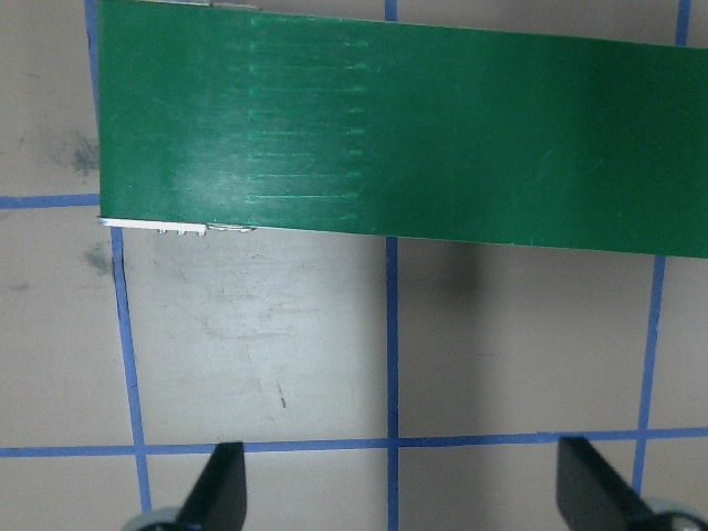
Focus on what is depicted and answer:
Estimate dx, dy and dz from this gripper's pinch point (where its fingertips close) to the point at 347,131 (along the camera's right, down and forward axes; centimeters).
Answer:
(-2.0, -15.5, 20.9)

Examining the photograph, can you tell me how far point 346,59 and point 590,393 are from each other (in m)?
0.373

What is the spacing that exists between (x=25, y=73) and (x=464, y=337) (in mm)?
440

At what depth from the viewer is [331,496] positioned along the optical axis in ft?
1.641

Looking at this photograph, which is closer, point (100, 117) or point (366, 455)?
point (100, 117)

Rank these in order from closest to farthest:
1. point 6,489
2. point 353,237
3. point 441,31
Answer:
point 441,31 < point 353,237 < point 6,489

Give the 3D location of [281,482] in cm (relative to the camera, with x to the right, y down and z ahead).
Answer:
(-7.5, 21.2, 49.7)

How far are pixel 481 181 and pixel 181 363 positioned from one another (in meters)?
0.311

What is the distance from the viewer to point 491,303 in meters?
0.467

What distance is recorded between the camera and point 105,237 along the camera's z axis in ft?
1.473

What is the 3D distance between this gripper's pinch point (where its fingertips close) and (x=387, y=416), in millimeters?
337

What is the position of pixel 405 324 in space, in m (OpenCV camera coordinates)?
(0.043, 0.055, 0.469)

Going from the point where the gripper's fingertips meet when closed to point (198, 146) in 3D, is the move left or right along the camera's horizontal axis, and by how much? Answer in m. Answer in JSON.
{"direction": "left", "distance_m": 0.127}

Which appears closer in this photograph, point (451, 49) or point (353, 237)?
point (451, 49)

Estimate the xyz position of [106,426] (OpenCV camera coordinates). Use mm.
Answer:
(-238, 153, 482)

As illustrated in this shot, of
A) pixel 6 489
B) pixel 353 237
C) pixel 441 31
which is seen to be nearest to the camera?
pixel 441 31

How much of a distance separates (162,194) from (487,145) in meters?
0.239

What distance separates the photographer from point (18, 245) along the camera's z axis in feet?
1.472

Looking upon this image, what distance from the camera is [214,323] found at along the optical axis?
18.33 inches

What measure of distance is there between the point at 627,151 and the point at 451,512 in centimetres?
37.0

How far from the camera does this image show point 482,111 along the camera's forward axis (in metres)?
0.370

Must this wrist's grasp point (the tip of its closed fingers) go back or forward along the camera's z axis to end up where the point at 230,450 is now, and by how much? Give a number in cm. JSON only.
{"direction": "back", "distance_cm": 2.3}

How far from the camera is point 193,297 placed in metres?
0.461

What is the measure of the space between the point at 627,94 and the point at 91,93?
42.3 cm

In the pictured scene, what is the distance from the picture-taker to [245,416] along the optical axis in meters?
0.483

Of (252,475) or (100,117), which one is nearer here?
(100,117)

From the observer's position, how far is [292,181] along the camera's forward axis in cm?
37.3
